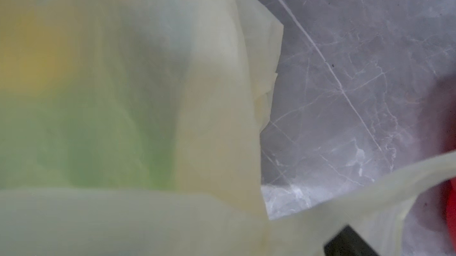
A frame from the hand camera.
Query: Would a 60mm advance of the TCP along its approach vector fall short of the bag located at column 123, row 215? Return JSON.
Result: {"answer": false}
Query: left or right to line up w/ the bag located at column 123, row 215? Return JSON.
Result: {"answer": "left"}
